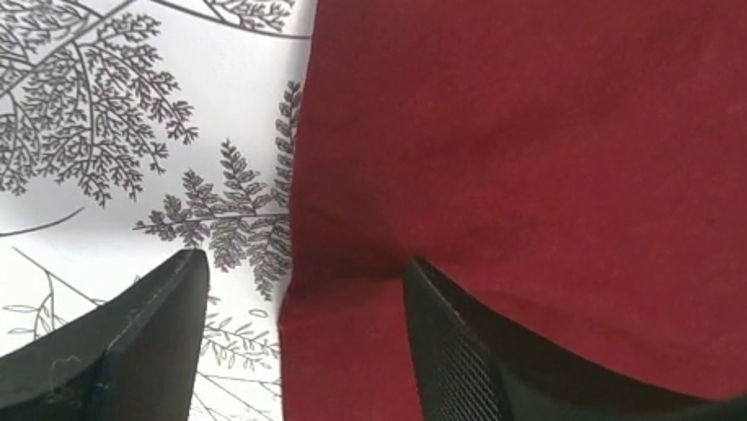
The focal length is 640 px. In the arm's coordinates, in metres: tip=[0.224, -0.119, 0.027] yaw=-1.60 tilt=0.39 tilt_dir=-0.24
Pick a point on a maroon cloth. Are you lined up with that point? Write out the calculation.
Maroon cloth: at (573, 80)
Where the gripper would land: (295, 239)
Gap right in the image ≈ 0.062 m
Gap up in the image ≈ 0.041 m
Image right, in the arm's axes = (cos(yaw), sin(yaw)) = (cos(-1.60), sin(-1.60)) = (-0.029, -1.000)
Image up, in the arm's axes = (-sin(yaw), cos(yaw)) = (1.000, -0.029)
Move = gap right × image right + gap up × image up = 0.062 × (-0.029, -1.000) + 0.041 × (1.000, -0.029) = (0.039, -0.063) m
New position = tip + move = (0.224, -0.119) + (0.039, -0.063) = (0.263, -0.182) m
Distance to move = √(0.039² + (-0.063)²) = 0.074 m
Lined up (within 0.02 m)? 0.074 ≥ 0.02, so no
